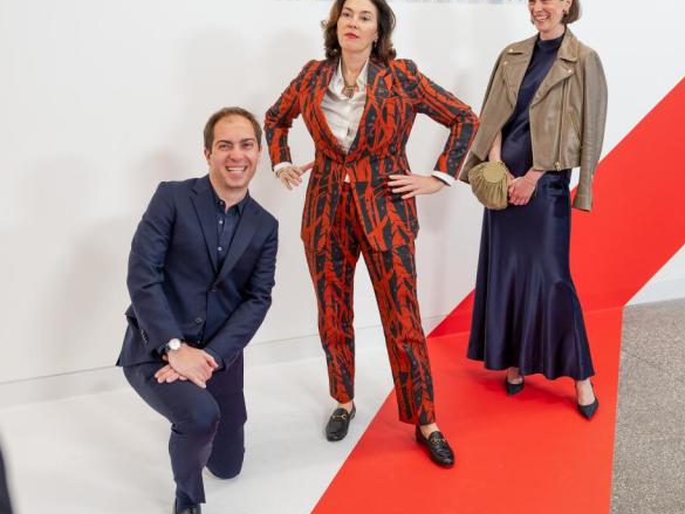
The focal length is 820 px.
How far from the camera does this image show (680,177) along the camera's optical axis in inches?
177

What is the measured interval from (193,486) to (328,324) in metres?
0.88

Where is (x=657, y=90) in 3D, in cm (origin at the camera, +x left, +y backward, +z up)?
(-166, -430, 87)

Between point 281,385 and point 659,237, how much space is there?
7.71ft

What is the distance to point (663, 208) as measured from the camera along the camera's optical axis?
4528mm

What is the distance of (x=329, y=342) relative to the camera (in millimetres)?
3186

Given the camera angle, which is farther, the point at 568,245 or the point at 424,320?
the point at 424,320

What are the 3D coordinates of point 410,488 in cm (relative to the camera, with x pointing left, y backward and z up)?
(-23, -282, -79)

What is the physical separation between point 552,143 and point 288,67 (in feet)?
3.83

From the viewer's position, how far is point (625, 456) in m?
3.04

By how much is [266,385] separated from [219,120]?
1391 mm

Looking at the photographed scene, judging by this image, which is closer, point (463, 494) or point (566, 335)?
point (463, 494)

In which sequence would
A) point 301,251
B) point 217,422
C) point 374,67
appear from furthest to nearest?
point 301,251, point 374,67, point 217,422

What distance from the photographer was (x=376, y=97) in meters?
2.86

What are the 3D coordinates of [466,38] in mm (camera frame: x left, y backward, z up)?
(-582, -3820, 1027)

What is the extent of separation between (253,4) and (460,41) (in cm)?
102

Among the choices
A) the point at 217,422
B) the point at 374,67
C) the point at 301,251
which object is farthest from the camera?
the point at 301,251

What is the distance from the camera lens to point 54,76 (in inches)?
125

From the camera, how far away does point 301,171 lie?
3.20m

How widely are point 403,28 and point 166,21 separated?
1.07 meters

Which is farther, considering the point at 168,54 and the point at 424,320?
the point at 424,320

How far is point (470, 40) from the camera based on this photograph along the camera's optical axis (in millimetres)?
3830

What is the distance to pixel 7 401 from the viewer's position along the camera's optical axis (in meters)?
3.43
